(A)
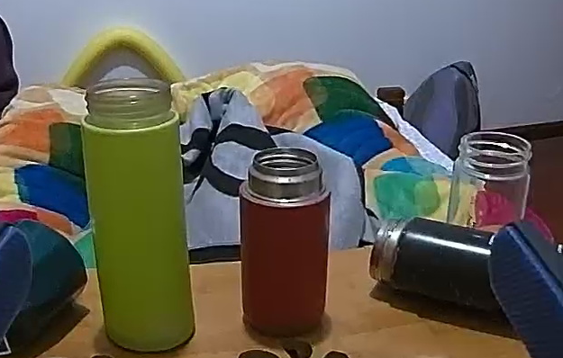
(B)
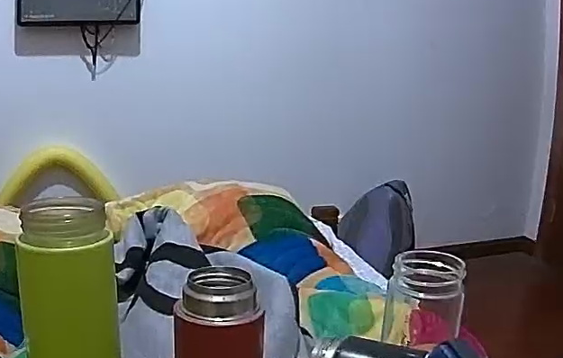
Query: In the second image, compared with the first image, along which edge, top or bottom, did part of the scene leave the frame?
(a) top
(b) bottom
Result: (b)
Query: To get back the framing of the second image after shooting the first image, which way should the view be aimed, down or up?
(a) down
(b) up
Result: (b)
